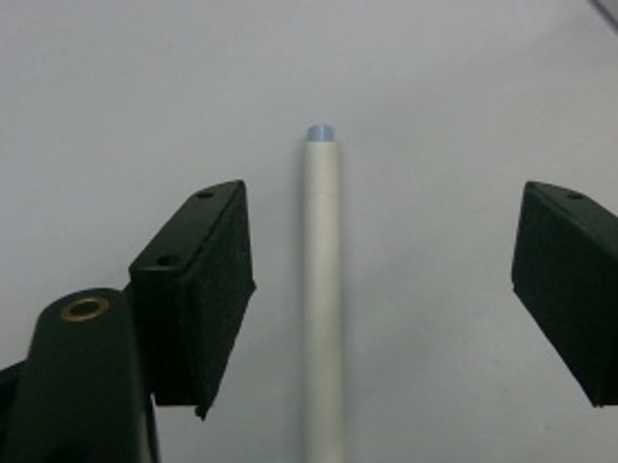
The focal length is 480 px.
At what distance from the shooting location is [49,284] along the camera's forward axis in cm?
17.8

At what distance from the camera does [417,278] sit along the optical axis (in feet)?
0.563

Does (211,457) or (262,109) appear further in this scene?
(262,109)

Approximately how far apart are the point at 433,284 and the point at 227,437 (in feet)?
0.285

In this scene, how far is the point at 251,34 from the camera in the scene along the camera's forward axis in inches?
8.16

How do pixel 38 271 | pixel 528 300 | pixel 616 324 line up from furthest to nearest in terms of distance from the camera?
1. pixel 38 271
2. pixel 528 300
3. pixel 616 324

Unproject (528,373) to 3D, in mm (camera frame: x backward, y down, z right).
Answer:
(-159, 49, 76)

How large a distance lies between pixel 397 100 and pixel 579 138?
0.075 m

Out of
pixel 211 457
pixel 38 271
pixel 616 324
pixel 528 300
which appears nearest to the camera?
pixel 616 324

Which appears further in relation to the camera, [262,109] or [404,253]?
[262,109]

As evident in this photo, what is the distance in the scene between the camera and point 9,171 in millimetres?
193

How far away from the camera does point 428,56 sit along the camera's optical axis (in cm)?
20.0

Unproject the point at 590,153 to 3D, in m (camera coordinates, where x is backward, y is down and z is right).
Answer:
(-0.182, -0.031, 0.112)

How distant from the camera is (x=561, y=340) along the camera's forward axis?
0.291ft

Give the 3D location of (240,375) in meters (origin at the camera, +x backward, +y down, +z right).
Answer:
(-0.165, 0.049, -0.023)

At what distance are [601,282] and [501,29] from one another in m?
0.162

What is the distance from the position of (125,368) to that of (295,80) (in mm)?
158

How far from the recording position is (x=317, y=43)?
0.204m

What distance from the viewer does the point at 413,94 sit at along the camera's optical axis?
0.195 meters

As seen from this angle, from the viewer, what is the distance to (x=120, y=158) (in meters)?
0.192

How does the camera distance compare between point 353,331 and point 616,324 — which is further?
point 353,331

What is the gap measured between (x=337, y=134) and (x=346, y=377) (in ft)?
0.304

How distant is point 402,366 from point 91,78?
16.7cm
